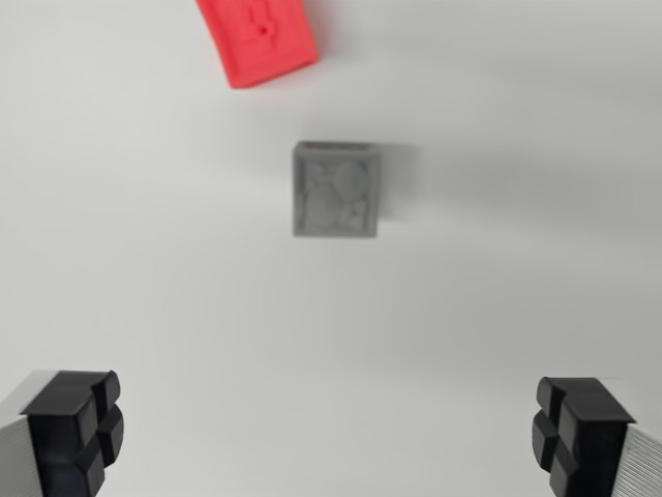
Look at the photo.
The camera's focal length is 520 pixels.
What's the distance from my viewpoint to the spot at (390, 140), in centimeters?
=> 36.3cm.
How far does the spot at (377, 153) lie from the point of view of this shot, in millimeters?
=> 314mm.
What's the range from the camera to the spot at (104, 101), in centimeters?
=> 35.8cm.
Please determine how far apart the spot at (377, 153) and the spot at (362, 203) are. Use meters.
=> 0.032m.
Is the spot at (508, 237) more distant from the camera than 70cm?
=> No.
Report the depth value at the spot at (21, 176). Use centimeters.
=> 37.2cm.
